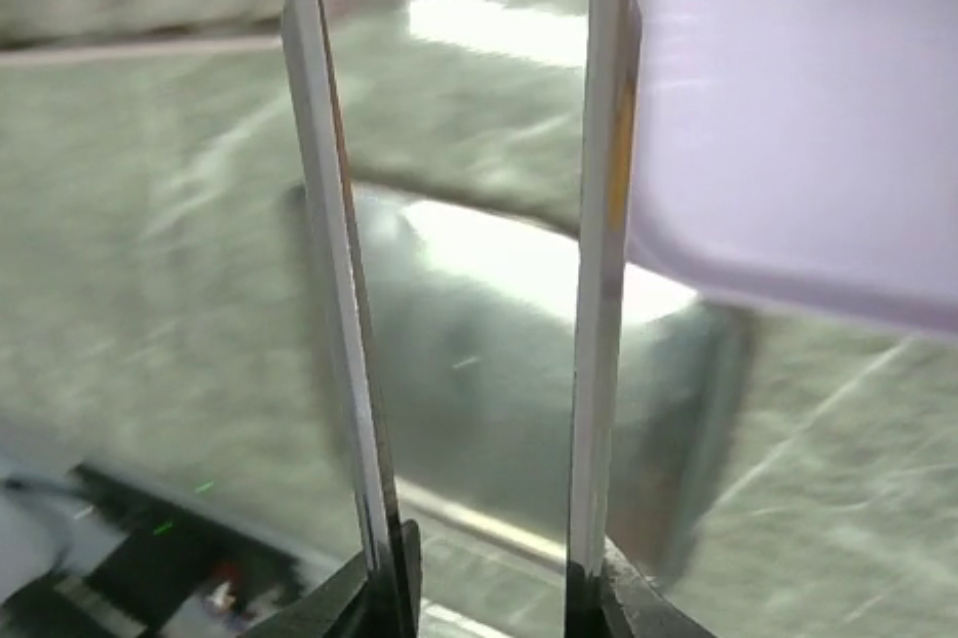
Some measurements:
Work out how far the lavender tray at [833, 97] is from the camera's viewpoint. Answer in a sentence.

Its depth is about 8.4 inches.

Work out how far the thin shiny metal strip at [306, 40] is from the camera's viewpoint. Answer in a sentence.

Its depth is about 3.2 inches.

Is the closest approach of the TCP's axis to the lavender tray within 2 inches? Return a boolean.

false

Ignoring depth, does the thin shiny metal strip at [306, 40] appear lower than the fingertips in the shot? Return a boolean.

False.

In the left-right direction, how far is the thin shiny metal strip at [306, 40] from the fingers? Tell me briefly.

0.7 inches left.

